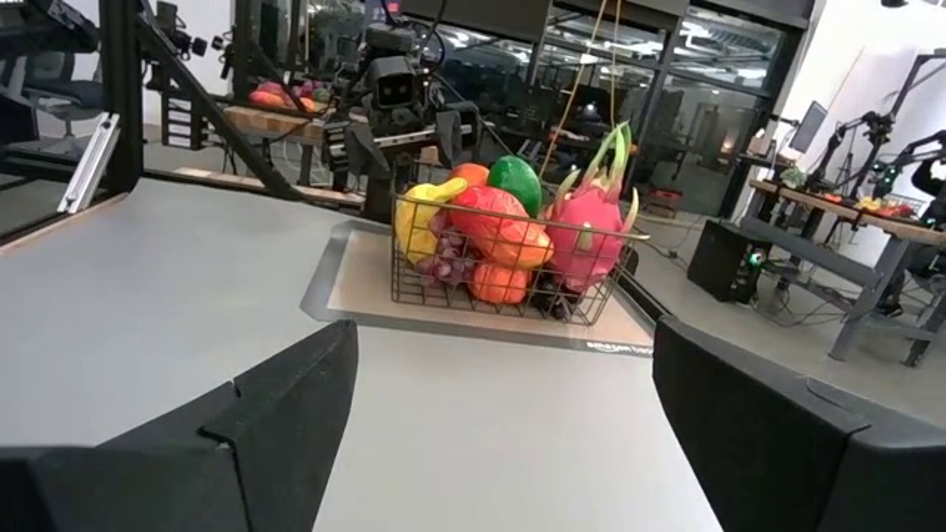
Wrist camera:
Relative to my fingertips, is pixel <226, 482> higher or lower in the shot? lower
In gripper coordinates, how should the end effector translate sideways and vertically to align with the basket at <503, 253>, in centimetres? right 2, then down 11
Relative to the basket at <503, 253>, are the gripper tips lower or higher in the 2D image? lower
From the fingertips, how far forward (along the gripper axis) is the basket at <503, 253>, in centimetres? 37
